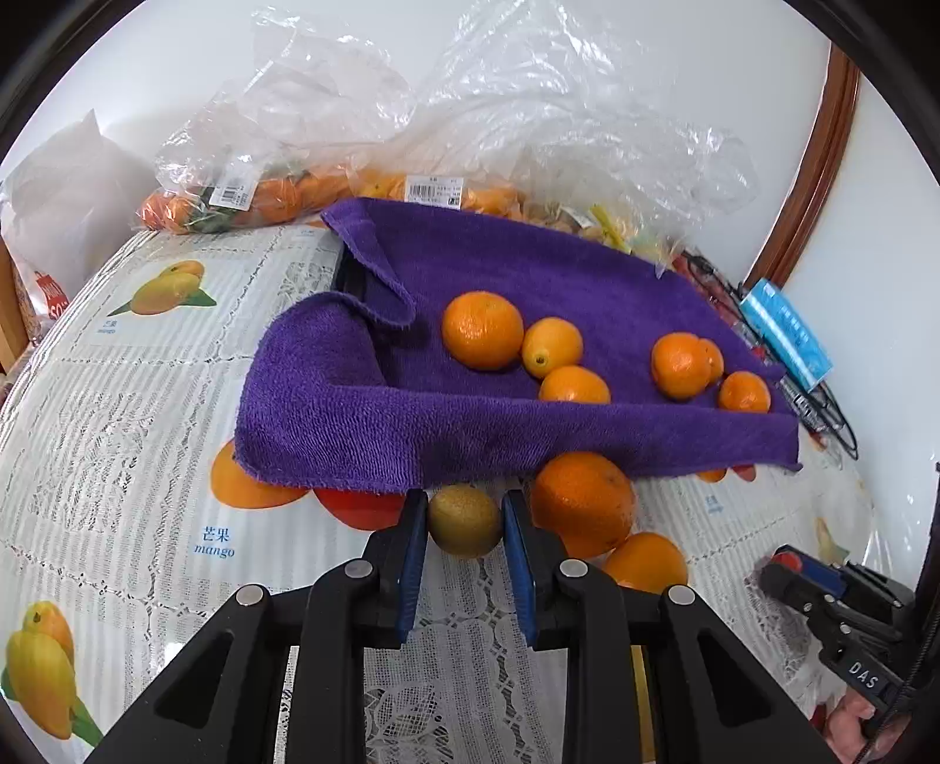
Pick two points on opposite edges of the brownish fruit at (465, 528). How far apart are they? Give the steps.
Physical size ≈ 2.4 cm
Endpoints: (465, 483), (465, 559)
Size in the image = 559 − 483 = 76 px
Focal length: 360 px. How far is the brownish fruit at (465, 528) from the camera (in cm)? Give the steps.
Distance from the camera = focal length × physical size ÷ size in the image = 360 × 2.4 ÷ 76 = 11.4 cm
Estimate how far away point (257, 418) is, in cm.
11.4
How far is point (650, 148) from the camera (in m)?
0.200
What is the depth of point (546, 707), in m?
0.089
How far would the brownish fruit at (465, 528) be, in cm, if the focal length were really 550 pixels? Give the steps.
Distance from the camera = focal length × physical size ÷ size in the image = 550 × 2.4 ÷ 76 = 17.4 cm
